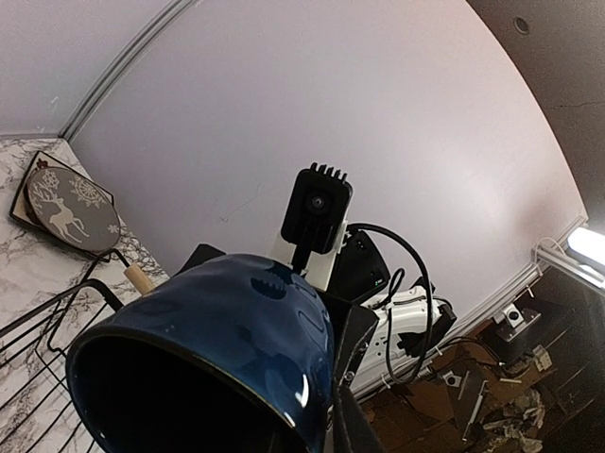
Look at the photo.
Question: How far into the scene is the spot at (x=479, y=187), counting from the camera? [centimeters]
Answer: 64.2

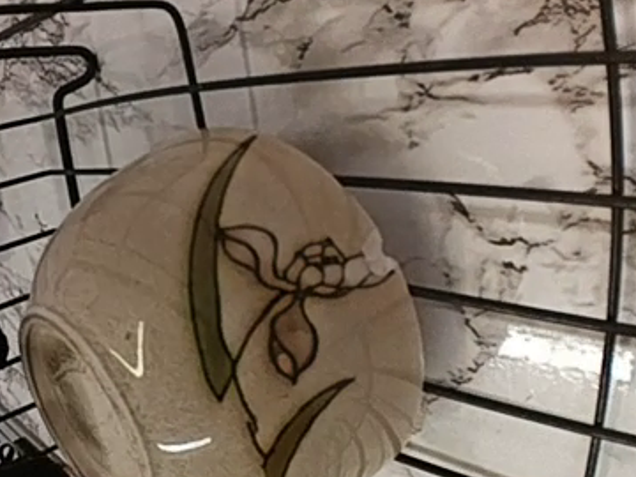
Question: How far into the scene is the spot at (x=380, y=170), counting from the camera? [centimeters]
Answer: 16.8

